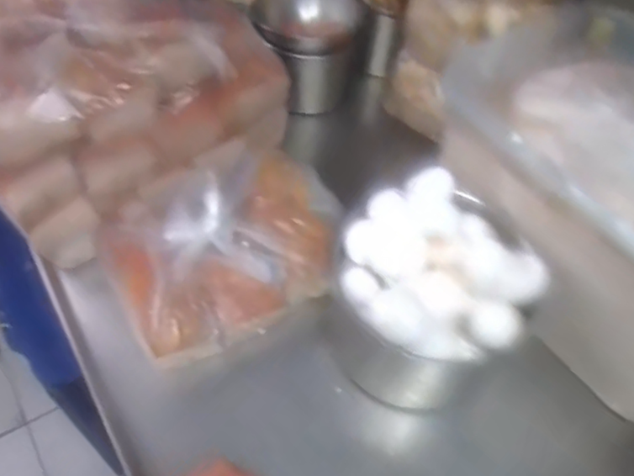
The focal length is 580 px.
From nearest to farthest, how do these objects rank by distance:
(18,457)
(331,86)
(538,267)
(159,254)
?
(538,267) < (159,254) < (331,86) < (18,457)

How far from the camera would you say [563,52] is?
2.107 ft

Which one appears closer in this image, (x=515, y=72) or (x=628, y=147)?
(x=628, y=147)

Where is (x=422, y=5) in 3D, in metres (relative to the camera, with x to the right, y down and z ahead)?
(0.127, -0.279, 0.696)

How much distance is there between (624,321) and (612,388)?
8.1 centimetres

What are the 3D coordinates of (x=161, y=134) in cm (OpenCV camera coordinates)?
(-15.4, -10.3, 57.4)

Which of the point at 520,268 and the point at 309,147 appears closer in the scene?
the point at 520,268

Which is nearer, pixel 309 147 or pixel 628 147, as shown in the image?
pixel 628 147

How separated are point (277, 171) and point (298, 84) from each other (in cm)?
20.2

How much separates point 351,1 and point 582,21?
0.298 metres

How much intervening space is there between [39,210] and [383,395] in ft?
1.250

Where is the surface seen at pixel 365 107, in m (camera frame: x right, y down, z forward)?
(0.076, -0.207, 0.917)

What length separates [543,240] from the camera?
1.810ft

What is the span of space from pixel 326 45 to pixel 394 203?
0.370 m

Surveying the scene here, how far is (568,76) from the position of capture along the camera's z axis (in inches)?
24.34

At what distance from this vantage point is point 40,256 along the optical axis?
1.907ft

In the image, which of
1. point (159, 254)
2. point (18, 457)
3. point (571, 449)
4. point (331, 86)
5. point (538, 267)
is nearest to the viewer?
point (538, 267)

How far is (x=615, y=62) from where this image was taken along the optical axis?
24.95 inches

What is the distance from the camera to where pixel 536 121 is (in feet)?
1.831

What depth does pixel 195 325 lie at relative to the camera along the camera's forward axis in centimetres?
55.5

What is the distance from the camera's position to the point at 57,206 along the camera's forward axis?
1.837 feet

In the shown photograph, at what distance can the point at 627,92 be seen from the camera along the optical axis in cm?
59.9

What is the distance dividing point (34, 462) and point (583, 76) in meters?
1.400
